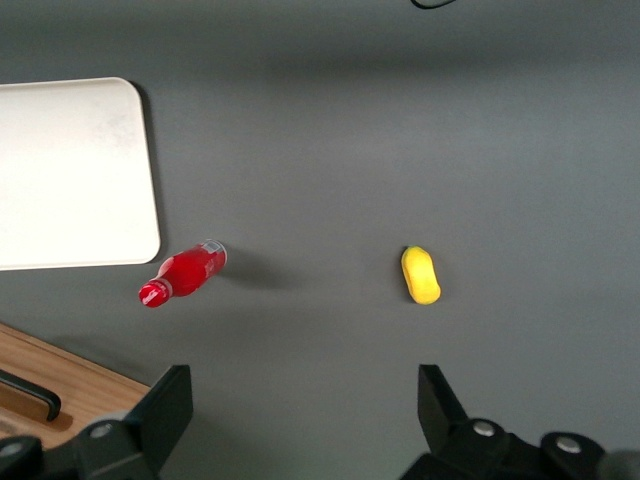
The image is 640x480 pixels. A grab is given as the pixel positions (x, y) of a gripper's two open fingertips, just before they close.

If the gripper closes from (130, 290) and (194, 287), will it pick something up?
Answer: Yes

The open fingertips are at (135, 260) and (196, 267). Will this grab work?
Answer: No

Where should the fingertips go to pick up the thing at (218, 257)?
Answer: [[155, 265], [182, 300]]

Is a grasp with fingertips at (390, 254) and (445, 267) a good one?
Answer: Yes

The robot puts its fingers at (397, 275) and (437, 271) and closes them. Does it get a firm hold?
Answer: Yes

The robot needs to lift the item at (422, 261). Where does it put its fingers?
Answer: [[398, 280], [438, 269]]

